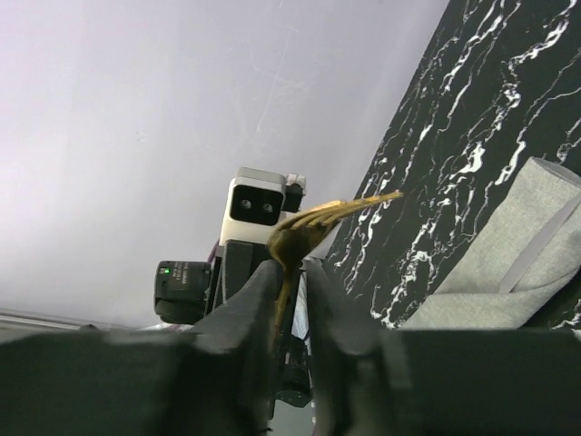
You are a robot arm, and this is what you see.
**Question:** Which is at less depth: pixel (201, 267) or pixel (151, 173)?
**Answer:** pixel (201, 267)

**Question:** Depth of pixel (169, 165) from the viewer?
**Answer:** about 66.7cm

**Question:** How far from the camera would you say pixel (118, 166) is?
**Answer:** about 65.0cm

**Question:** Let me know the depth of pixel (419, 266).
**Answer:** about 48.0cm

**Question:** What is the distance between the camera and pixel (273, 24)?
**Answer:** about 59.5cm

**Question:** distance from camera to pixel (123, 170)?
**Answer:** about 65.5cm

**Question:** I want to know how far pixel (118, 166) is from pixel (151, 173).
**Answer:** about 5.8cm

